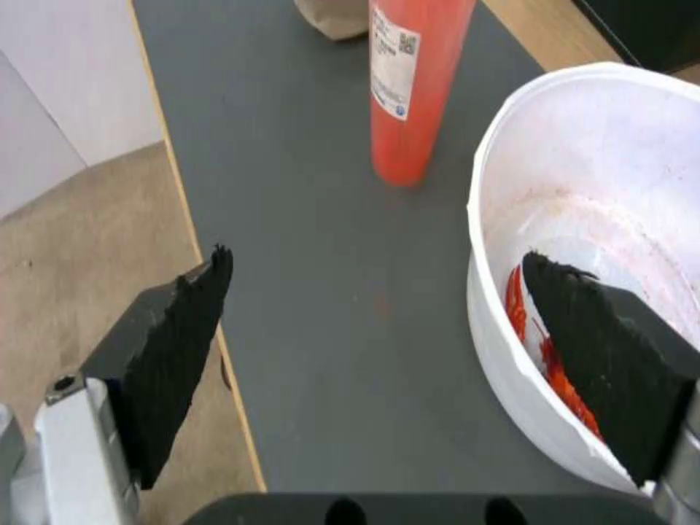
Input: Between point x=94, y=452 and point x=77, y=145, how much farther out is the latter, in mm?
Output: 1187
Input: How far does point x=533, y=344 lie from the point of view of this shot, in mm?
Output: 278
Input: Along the viewing direction, how far away is point x=465, y=108, in mm?
Output: 383
Input: i need the depth for point x=668, y=287
Answer in mm.
Output: 296
